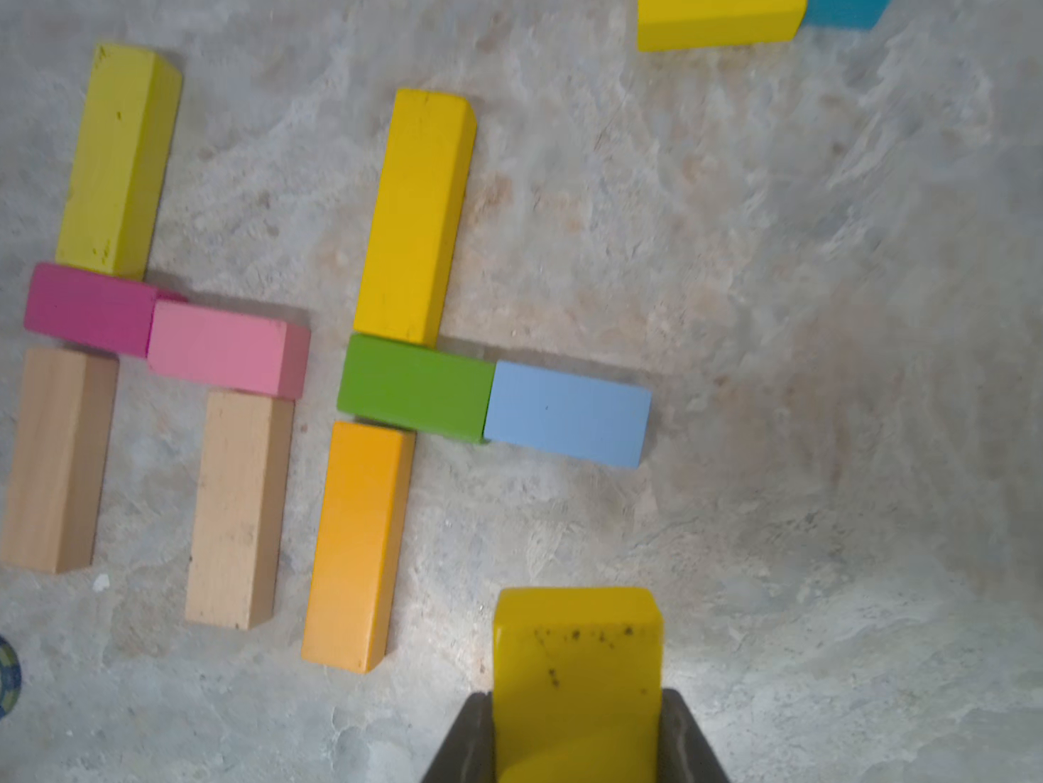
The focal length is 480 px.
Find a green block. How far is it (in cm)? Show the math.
Pixel: (413, 387)
Edges: (344, 371), (488, 404)
Size in the image = √((488 − 344)² + (404 − 371)²) = 148 px
Real size ≈ 6.1 cm
Distance from the camera = focal length × real size / size in the image = 480 × 6.1 / 148 = 19.8 cm
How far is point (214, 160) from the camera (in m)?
0.22
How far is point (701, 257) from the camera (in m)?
0.19
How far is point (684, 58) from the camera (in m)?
0.20
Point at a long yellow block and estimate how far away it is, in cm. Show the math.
Pixel: (579, 639)
Edges: (493, 713), (659, 713)
Size in the image = 659 − 493 = 166 px
Real size ≈ 2.9 cm
Distance from the camera = focal length × real size / size in the image = 480 × 2.9 / 166 = 8.4 cm
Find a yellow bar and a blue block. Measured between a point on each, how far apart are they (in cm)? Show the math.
Yellow bar: at (432, 133), depth ≈ 19.1 cm
Blue block: at (550, 411), depth ≈ 18.4 cm
Gap in the image plane ≈ 11.5 cm
Depth gap = 19.1 − 18.4 = 0.7 cm
Straight-line distance = √(gap in the image plane² + depth gap²) = √(11.5² + 0.7²) = 11.5 cm
